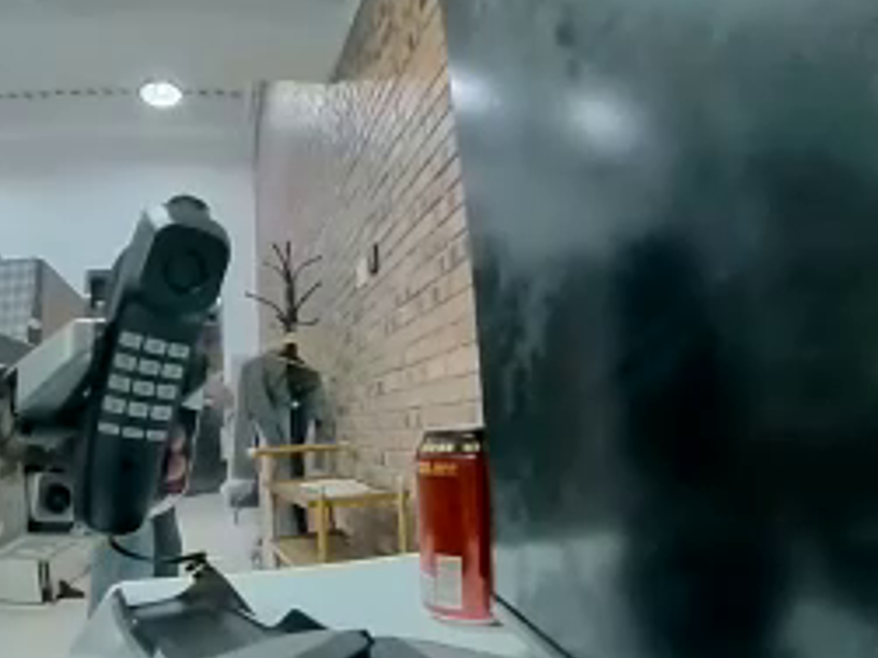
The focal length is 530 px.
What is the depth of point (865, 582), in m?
0.07
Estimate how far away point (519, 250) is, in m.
0.20
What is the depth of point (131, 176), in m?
3.80
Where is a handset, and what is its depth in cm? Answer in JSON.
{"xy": [169, 271], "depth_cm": 23.0}
